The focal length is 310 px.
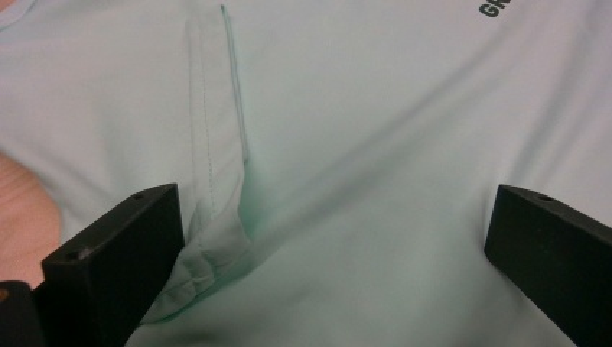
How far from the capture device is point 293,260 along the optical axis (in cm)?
9.6

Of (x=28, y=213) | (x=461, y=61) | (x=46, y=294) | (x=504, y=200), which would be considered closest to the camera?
(x=46, y=294)

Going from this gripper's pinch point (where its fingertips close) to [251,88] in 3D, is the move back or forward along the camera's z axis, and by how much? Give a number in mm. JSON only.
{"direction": "forward", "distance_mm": 20}

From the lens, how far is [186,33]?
144 millimetres

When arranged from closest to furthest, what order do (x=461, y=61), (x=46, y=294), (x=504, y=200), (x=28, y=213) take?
(x=46, y=294) < (x=504, y=200) < (x=28, y=213) < (x=461, y=61)

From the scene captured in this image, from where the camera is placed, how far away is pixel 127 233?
6.3cm

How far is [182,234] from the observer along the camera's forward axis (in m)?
0.087

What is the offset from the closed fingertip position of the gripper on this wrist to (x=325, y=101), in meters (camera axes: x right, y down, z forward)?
(0.003, -0.024, 0.016)

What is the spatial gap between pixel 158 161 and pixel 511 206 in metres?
0.104

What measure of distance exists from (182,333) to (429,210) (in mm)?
80

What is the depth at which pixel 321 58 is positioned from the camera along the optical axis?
135mm

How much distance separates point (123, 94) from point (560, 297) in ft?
0.504

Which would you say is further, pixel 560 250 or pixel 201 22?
pixel 201 22

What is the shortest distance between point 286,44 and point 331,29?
0.073 ft

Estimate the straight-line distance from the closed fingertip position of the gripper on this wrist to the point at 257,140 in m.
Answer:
0.025

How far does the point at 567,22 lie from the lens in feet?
0.466

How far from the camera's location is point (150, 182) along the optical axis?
9.8 cm

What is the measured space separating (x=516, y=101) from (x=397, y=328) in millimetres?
98

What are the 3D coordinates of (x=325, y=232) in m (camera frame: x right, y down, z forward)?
(0.006, 0.019, 0.100)

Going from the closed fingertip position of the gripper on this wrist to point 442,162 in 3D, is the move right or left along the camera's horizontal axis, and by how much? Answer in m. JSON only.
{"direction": "right", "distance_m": 0.043}

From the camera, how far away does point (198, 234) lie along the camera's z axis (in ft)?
0.274

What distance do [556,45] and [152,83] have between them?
0.572 feet

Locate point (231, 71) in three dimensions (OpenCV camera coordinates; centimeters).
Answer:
(-3.1, -4.3, 13.1)

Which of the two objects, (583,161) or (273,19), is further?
(273,19)

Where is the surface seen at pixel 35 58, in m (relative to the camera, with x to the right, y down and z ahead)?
(-0.120, -0.051, 0.137)

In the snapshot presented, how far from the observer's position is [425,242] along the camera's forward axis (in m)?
0.098
